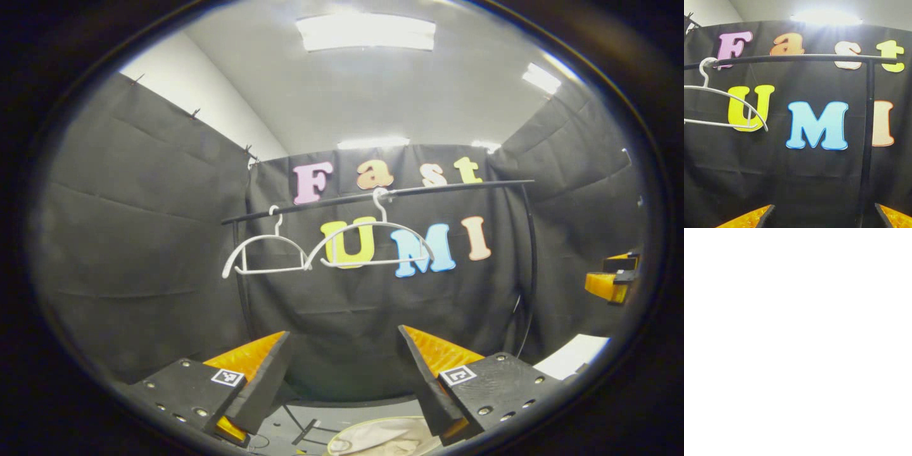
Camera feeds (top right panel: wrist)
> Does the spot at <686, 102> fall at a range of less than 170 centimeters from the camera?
yep
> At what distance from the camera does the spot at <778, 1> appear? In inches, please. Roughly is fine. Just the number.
102
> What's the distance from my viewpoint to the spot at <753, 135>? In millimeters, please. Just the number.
1082
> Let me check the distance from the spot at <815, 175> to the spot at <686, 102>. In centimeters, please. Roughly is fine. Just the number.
98
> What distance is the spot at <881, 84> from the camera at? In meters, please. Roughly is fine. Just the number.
1.06
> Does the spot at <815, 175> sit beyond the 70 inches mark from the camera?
nope
